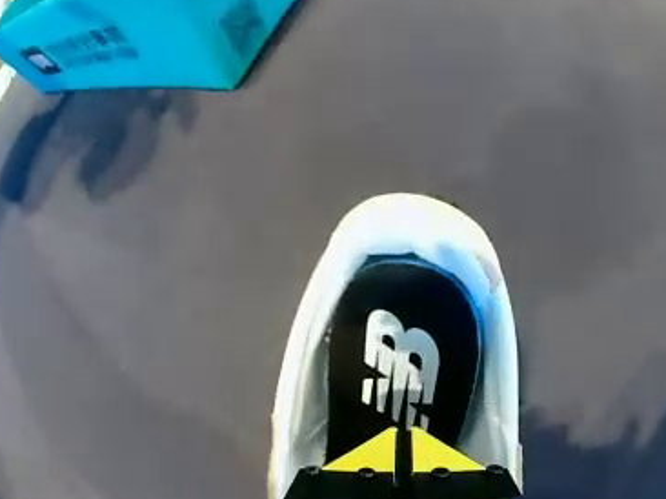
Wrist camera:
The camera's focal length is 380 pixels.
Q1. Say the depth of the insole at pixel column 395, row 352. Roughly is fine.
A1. Around 13 centimetres.

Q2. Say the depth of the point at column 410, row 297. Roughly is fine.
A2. Around 12 centimetres.

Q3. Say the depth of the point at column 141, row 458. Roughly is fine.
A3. Around 23 centimetres.

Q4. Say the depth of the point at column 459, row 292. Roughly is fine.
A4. Around 12 centimetres.

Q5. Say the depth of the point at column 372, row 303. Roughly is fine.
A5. Around 13 centimetres.

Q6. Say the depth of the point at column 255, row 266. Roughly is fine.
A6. Around 24 centimetres.

